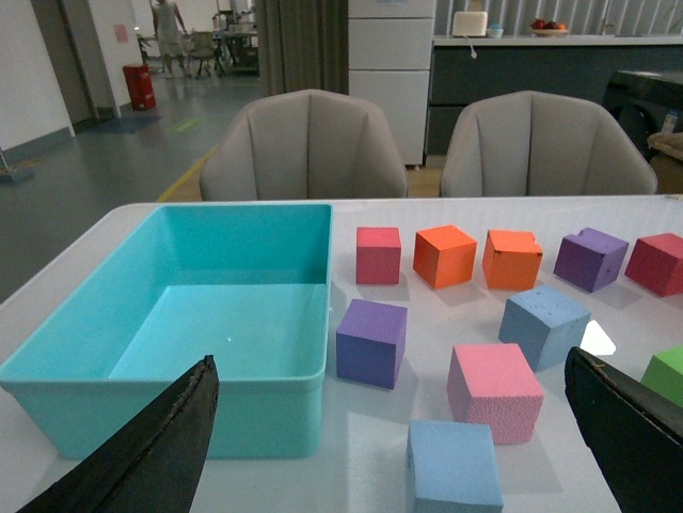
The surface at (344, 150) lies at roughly 101cm from the camera.
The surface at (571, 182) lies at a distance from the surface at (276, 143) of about 73cm.
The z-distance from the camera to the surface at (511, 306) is 45cm.
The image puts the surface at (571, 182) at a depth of 104cm.
